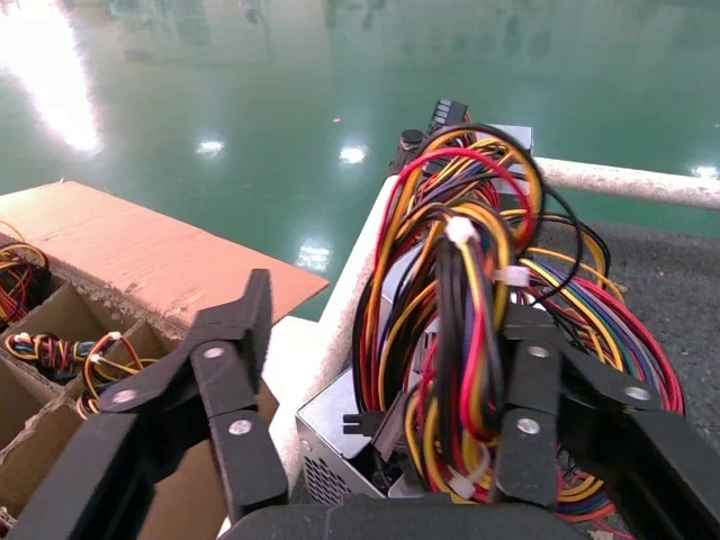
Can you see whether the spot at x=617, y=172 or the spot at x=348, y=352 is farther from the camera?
The spot at x=617, y=172 is the farther one.
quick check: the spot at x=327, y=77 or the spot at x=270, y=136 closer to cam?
Looks like the spot at x=270, y=136.
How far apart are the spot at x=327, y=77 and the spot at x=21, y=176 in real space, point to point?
Roughly 46.8cm.
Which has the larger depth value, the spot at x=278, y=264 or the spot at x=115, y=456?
My answer is the spot at x=278, y=264.
